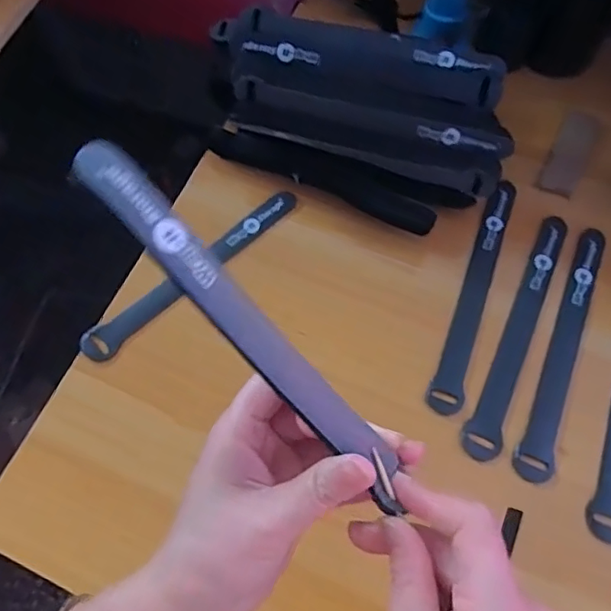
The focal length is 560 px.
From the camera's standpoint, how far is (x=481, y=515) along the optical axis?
222 mm

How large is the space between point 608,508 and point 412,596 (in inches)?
7.76

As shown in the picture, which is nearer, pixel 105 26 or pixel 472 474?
pixel 472 474

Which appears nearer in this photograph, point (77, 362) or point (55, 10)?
point (77, 362)

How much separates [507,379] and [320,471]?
0.680 feet

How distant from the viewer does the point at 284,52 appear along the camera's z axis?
1.398 feet

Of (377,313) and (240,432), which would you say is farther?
(377,313)

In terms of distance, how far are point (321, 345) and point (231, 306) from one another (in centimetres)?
18.7

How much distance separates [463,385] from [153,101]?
1016 mm

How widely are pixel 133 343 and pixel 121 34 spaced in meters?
0.903

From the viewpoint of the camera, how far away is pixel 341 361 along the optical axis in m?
0.402

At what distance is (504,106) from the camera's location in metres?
0.507

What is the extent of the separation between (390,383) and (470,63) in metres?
0.256

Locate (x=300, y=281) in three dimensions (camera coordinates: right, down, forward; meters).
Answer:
(-0.004, -0.018, 0.422)

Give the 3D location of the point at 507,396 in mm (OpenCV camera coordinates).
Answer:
(140, 63, 387)

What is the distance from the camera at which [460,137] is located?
399mm

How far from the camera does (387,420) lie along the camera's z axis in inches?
15.10

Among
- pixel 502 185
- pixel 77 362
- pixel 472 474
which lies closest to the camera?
pixel 472 474

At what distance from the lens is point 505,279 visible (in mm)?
426

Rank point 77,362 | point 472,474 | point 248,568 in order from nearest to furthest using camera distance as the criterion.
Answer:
point 248,568
point 472,474
point 77,362

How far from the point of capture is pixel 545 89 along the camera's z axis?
0.520m

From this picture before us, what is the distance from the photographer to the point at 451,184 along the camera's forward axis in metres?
0.411

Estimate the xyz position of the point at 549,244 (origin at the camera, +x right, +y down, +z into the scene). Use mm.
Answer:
(192, -48, 438)
